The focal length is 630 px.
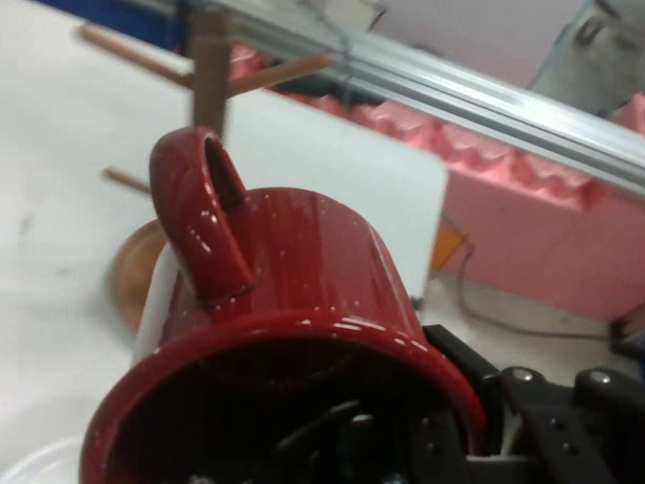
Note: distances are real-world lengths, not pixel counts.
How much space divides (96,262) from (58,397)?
0.418 ft

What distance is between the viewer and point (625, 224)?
111.9 centimetres

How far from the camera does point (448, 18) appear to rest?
101.4 centimetres

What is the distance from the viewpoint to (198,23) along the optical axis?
340mm

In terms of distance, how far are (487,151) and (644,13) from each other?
149.7 centimetres

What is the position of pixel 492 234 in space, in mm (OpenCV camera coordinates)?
(326, -15, 1219)

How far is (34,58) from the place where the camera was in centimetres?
69.1

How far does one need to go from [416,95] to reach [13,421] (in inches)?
25.80

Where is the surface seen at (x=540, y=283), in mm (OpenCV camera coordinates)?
(458, 87, 1338)

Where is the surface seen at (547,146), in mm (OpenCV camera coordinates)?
(322, -138, 915)

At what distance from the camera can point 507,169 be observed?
1102 millimetres

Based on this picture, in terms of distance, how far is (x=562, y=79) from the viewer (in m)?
1.851

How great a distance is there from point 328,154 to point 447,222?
1.809 ft

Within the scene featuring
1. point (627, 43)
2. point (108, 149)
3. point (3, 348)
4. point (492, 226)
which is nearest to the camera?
point (3, 348)

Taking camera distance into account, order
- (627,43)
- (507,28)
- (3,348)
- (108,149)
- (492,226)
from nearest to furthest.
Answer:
(3,348)
(108,149)
(507,28)
(492,226)
(627,43)

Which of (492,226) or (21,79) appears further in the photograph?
(492,226)

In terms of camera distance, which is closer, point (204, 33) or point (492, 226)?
point (204, 33)

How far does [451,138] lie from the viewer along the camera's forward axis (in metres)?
1.076

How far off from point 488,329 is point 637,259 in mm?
320

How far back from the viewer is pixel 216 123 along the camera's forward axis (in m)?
0.384

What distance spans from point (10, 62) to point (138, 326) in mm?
342

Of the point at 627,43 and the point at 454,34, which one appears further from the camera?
the point at 627,43

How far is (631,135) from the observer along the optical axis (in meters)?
0.940
